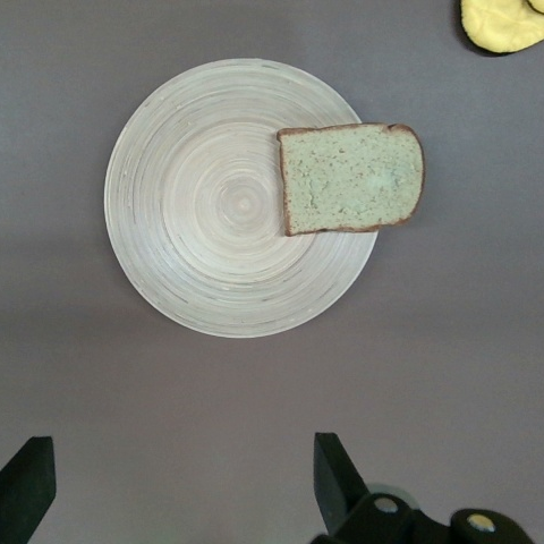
The bread doesn't move. Which way, right or left, does the plate near x=223, y=204 need to travel in the image to reach it?
Options: right | left
right
Would the fingertips stop short of the bread with the gripper advancing 0.44 m?
Options: No | Yes
No
